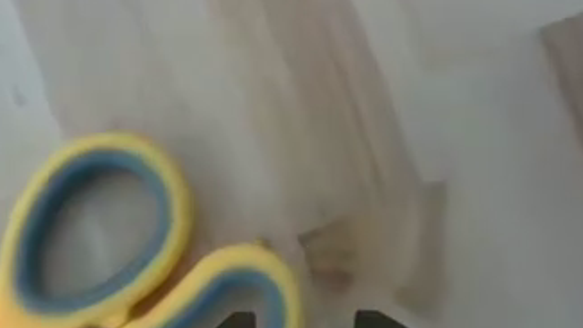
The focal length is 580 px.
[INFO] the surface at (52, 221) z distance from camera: 13.7 cm
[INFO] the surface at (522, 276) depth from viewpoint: 14.4 cm
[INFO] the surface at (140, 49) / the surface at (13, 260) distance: 6.0 cm
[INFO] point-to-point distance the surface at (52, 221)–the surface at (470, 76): 10.9 cm
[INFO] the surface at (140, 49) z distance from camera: 14.5 cm
